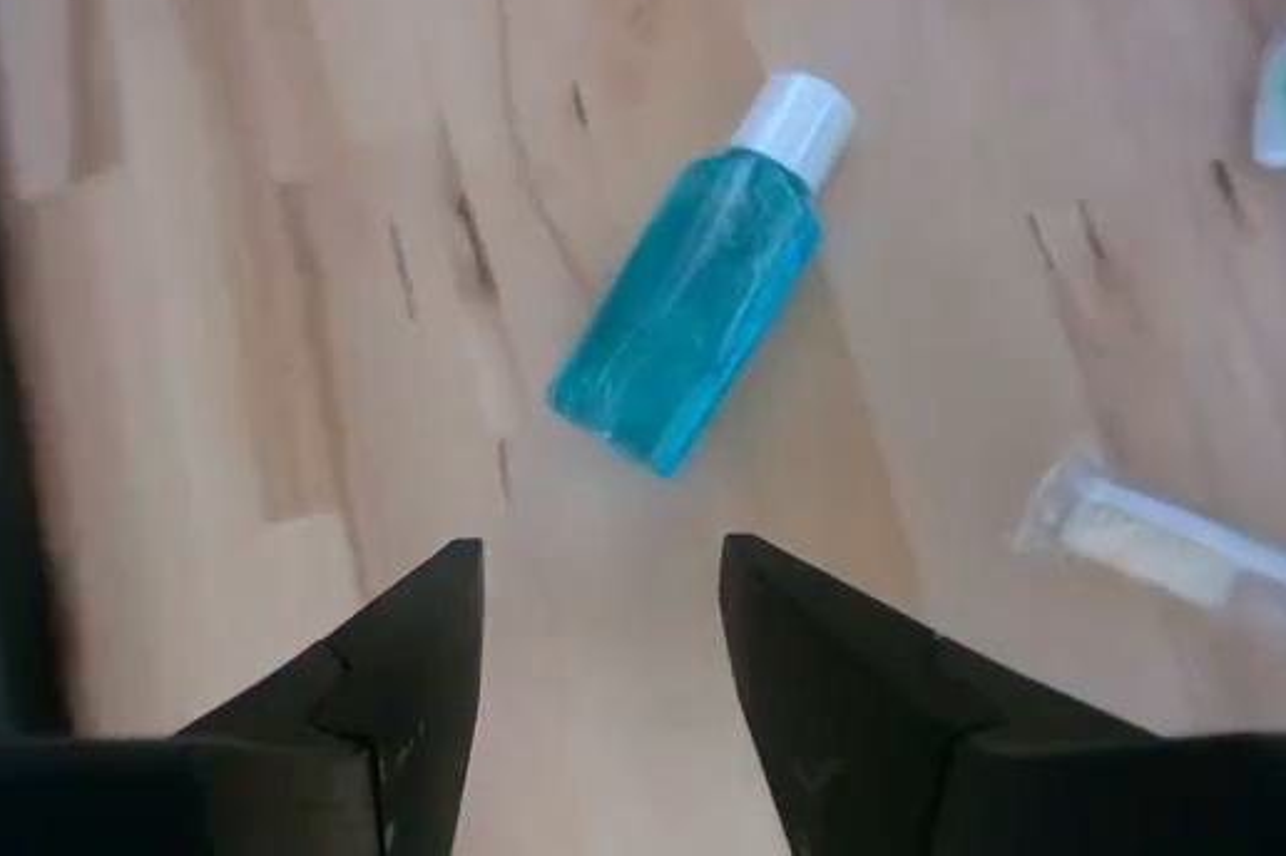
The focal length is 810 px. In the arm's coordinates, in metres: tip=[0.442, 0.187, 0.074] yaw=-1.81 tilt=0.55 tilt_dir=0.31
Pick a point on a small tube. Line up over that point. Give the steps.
Small tube: pixel (695, 309)
Spot straight below the gripper: (691, 534)
Offset right in the image ≈ 0.004 m
Offset up in the image ≈ 0.048 m
Image right, in the arm's axes = (cos(yaw), sin(yaw)) = (cos(-1.81), sin(-1.81)) = (-0.237, -0.972)
Image up, in the arm's axes = (-sin(yaw), cos(yaw)) = (0.972, -0.237)
Move = offset right × image right + offset up × image up = 0.004 × (-0.237, -0.972) + 0.048 × (0.972, -0.237) = (0.046, -0.015) m
Goal = tip + move = (0.442, 0.187) + (0.046, -0.015) = (0.488, 0.172) m
Distance to move = √(0.046² + (-0.015)²) = 0.048 m
Lined up before moving (within 0.02 m)? 0.048 ≥ 0.02, so no
